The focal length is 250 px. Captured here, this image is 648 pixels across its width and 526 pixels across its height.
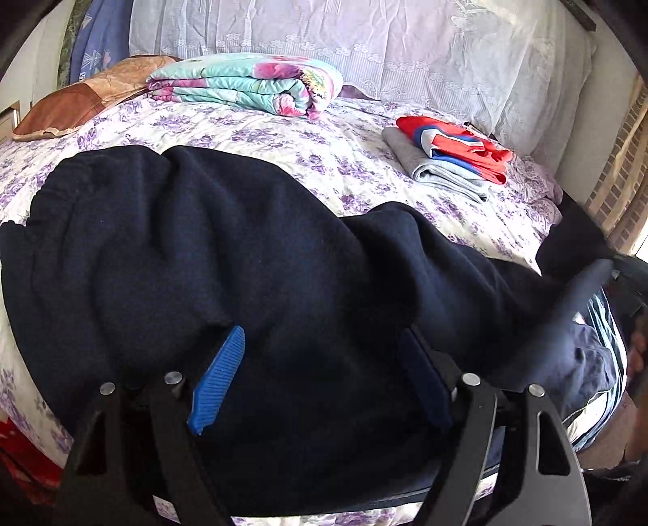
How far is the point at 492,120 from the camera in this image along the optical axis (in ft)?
2.071

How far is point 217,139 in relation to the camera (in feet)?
0.943

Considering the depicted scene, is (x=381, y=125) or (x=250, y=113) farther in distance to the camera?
(x=381, y=125)

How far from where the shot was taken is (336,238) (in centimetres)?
13.6

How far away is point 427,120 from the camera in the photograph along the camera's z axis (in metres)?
0.422

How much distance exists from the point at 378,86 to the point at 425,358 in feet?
2.945

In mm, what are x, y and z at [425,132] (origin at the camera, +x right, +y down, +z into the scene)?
(189, -245, 382)

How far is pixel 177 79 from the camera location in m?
0.369

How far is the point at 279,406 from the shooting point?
0.099m

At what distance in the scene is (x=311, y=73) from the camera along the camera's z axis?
38.6cm

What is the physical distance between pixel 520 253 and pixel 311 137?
41.1 cm

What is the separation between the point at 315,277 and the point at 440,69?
2.941ft

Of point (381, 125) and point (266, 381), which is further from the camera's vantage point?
point (381, 125)

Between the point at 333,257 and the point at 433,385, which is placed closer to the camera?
the point at 433,385

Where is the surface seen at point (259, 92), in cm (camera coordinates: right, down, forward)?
(-12.5, -34.8, 40.2)

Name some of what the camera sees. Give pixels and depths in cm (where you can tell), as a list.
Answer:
- navy sweatpants (250,259)
- folded floral blanket (250,83): 39.0 cm
- white curtain (405,52)
- bed (283,133): 33.8 cm
- brown pillow (81,99)

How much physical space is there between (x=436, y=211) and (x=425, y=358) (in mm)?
296

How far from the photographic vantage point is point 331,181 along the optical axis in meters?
0.279
